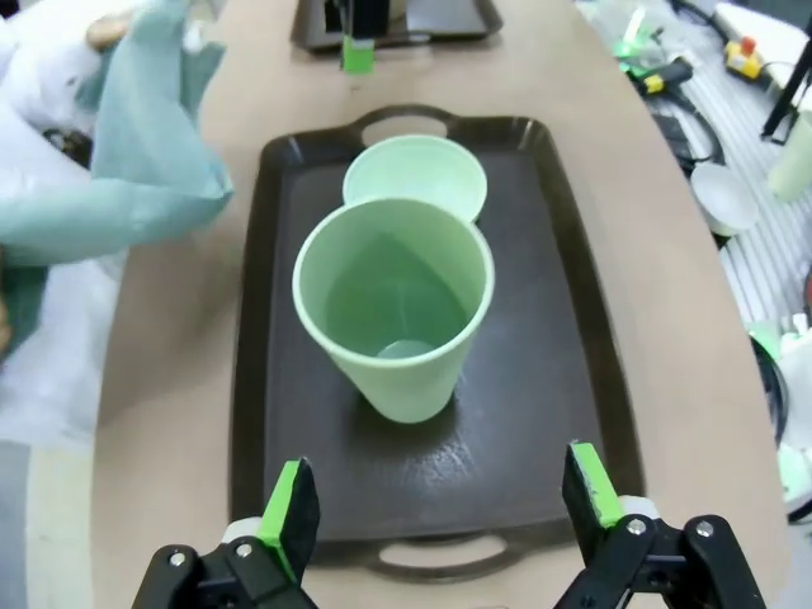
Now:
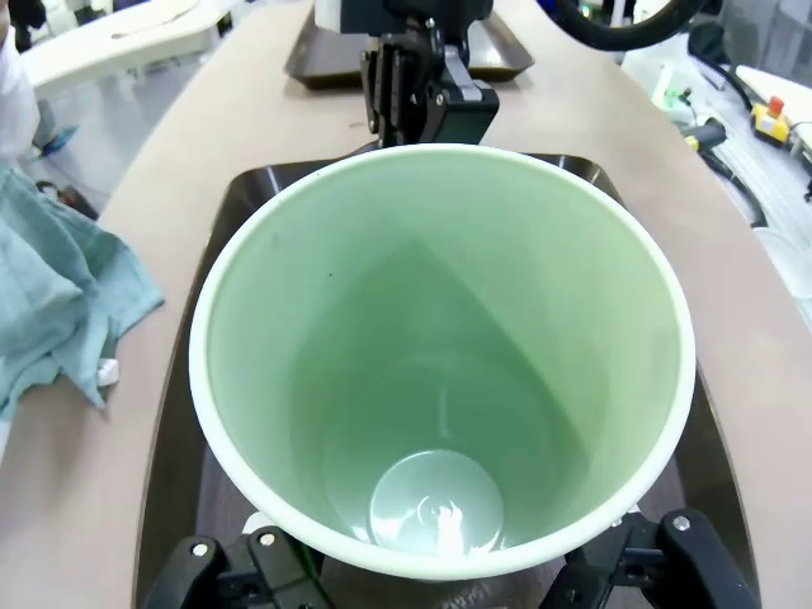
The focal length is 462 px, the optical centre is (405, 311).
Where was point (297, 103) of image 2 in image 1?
[304, 68]
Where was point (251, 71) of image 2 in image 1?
[260, 36]
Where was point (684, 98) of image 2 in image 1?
[655, 37]
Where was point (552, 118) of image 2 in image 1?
[518, 75]
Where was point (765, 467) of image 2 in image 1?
[661, 357]
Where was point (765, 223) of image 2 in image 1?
[722, 156]
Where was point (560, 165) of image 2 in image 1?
[516, 125]
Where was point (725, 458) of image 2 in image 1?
[615, 345]
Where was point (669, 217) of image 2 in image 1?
[606, 163]
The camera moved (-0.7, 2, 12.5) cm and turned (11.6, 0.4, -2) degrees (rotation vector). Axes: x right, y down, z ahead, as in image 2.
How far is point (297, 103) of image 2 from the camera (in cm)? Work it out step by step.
Same point in image 1: (304, 68)
Lens distortion: too large to triangulate
Depth: about 45.9 cm
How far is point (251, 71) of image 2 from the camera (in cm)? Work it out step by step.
Same point in image 1: (260, 36)
Lens distortion: too large to triangulate
Depth: about 52.9 cm
